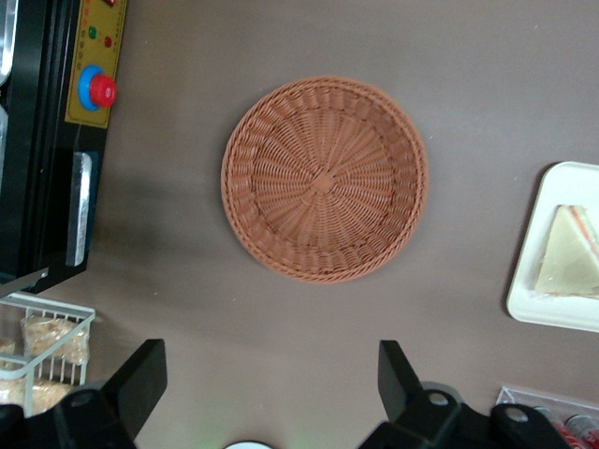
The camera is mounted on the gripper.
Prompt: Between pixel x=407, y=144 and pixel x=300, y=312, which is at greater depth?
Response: pixel x=300, y=312

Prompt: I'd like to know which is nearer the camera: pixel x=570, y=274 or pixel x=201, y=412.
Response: pixel x=570, y=274

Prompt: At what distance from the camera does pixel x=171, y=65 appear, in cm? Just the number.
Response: 53.8

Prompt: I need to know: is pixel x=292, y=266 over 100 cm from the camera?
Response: No.

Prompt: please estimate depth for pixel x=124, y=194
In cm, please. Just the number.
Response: 58.2

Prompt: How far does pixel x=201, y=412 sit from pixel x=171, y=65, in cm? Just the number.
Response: 59.7

